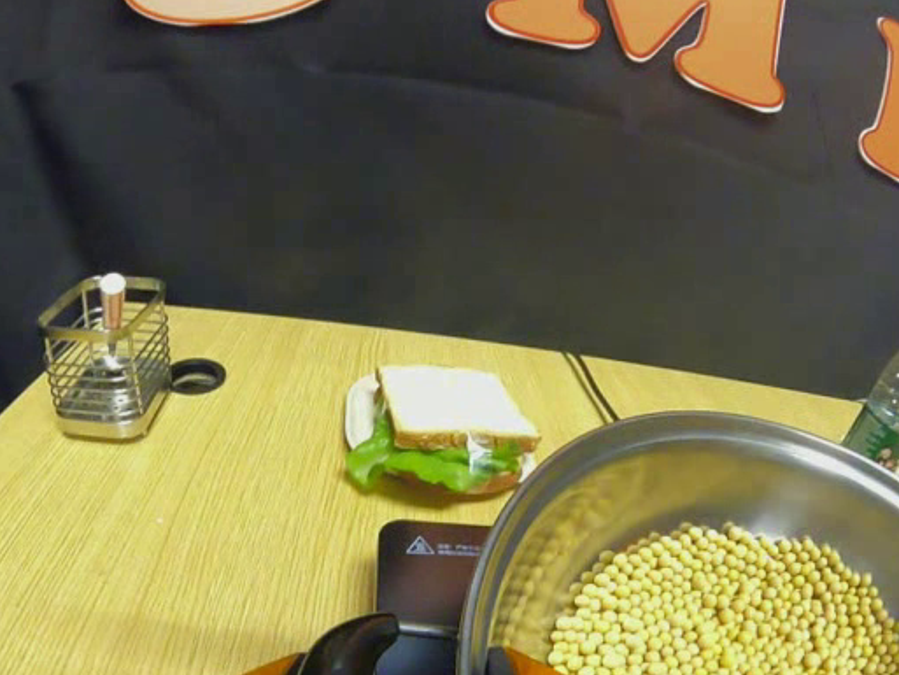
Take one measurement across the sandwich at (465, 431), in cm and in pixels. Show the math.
Real size ≈ 14.0 cm
Endpoints: (347, 423), (536, 436)
Size in pixels = sqrt((536 - 347)^2 + (436 - 423)^2) = 189 px
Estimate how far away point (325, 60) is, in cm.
45.6
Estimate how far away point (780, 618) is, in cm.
16.0
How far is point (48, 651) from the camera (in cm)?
22.5
